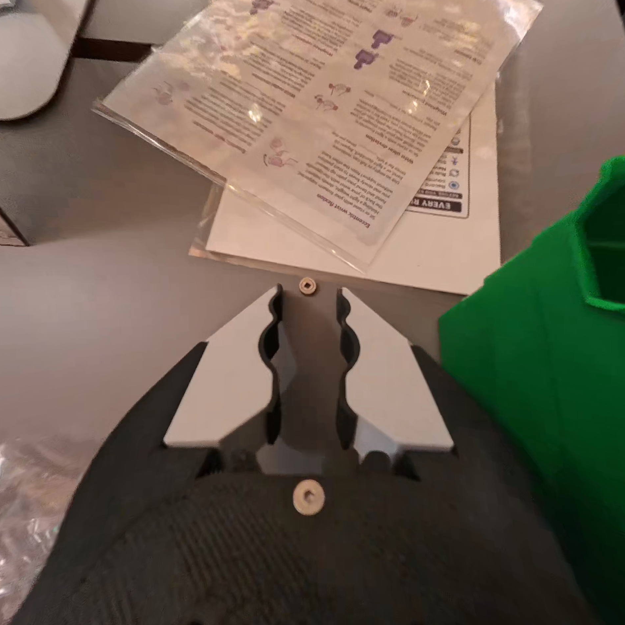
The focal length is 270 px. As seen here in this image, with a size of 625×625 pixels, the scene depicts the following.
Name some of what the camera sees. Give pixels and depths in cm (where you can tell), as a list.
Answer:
- small round wooden washer (308, 287): 15.6 cm
- crumpled clear bag (21, 494)
- green bin (543, 339): 7.6 cm

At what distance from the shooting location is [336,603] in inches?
1.52

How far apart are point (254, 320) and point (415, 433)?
0.068 metres

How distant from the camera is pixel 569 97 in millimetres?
200

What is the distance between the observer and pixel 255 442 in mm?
71

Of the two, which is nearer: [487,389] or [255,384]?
[255,384]

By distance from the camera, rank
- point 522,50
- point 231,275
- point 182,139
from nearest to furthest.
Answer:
point 231,275 < point 182,139 < point 522,50

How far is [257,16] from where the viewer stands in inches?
8.28

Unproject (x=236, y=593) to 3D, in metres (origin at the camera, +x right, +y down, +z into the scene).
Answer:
(-0.011, 0.041, 0.039)

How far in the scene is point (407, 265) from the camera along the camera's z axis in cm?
16.1

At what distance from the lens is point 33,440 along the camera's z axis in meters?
0.132

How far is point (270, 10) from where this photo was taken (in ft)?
0.696

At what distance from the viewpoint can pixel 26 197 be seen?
165 mm

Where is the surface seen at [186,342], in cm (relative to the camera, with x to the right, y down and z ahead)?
(-7.0, 1.7, 14.7)

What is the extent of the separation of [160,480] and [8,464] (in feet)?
0.462

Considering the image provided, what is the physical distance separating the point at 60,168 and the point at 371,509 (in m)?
0.248

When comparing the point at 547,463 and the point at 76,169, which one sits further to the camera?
the point at 76,169

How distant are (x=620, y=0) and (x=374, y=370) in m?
2.283
